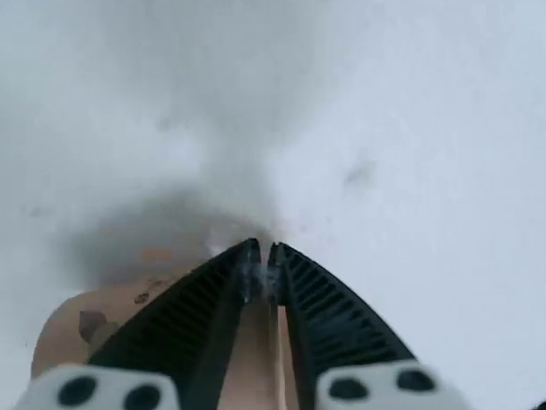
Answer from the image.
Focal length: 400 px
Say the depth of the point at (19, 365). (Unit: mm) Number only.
202
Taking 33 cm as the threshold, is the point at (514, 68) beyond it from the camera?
Nope.
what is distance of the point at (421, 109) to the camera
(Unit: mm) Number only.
166
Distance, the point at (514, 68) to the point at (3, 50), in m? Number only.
0.192
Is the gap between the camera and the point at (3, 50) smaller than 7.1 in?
Yep.
